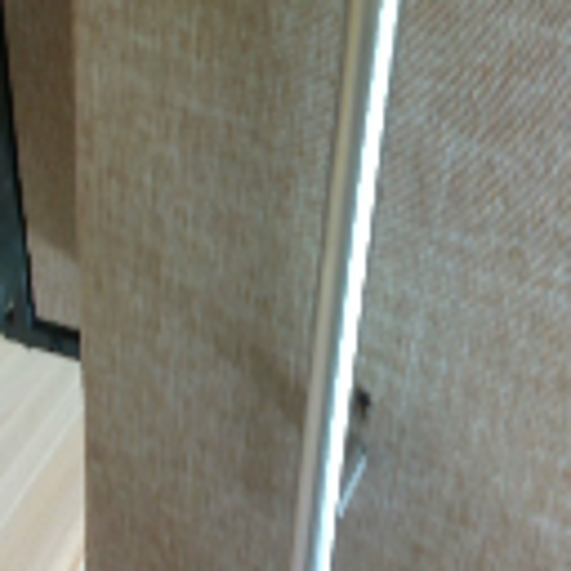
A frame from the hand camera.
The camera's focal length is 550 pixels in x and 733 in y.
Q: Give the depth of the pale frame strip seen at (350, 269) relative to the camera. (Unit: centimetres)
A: approximately 12.0 cm
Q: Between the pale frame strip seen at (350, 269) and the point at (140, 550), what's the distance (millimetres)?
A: approximately 132 mm
